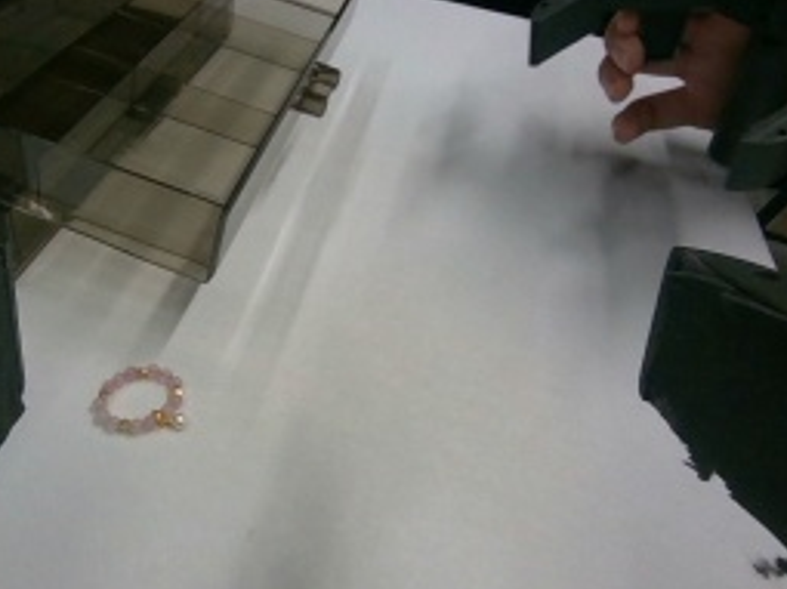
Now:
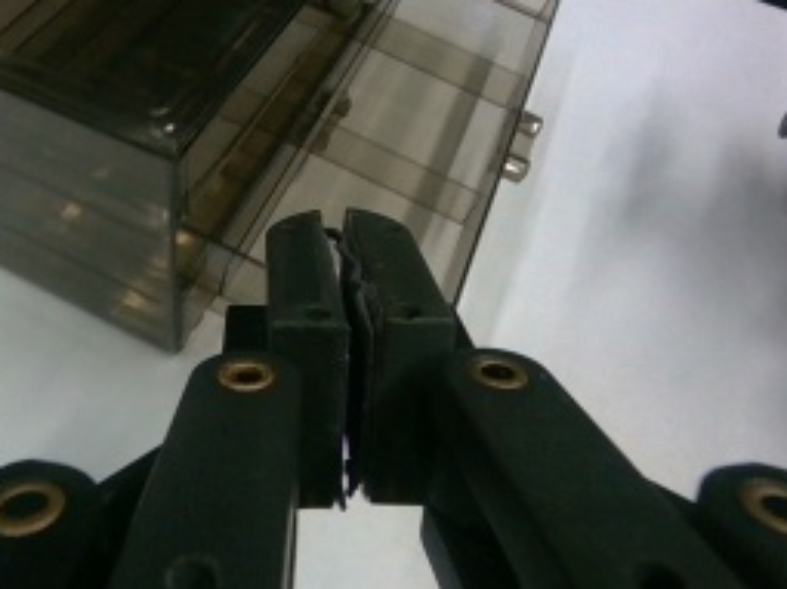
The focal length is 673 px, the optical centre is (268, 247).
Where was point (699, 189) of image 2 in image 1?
[501, 149]
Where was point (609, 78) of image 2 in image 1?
[422, 76]
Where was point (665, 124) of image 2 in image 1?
[470, 106]
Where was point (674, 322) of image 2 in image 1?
[483, 242]
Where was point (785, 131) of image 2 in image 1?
[533, 59]
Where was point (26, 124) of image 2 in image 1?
out of view
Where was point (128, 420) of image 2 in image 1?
out of view
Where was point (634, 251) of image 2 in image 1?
[446, 193]
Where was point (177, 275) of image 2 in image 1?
out of view
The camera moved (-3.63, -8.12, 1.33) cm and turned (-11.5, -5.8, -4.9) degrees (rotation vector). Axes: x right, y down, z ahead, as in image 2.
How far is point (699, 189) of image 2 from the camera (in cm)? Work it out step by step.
In image 1: (501, 149)
Lens distortion: small
With the camera's turn undone = (501, 149) rotated by (11.5, 5.8, 4.9) degrees = (609, 23)
Disparity in y = 23 - 189 = -166 px
Pixels from centre = 23 - 247 = -224 px
Depth = (focal length * move down - pixels from centre * move ahead) / disparity = (673 * (-8.12) - (-224) * 1.33) / (-166) = (-5464.76 - (-297.92)) / (-166) = -5166.84 / (-166) = 31.1 cm
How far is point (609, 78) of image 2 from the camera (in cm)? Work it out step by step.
In image 1: (422, 76)
Lens distortion: small
With the camera's turn undone = (422, 76) rotated by (11.5, 5.8, 4.9) degrees = (532, -67)
Disparity in y = -67 - 78 = -145 px
Pixels from centre = -67 - 247 = -314 px
Depth = (focal length * move down - pixels from centre * move ahead) / disparity = (673 * (-8.12) - (-314) * 1.33) / (-145) = (-5464.76 - (-417.62)) / (-145) = -5047.14 / (-145) = 34.8 cm
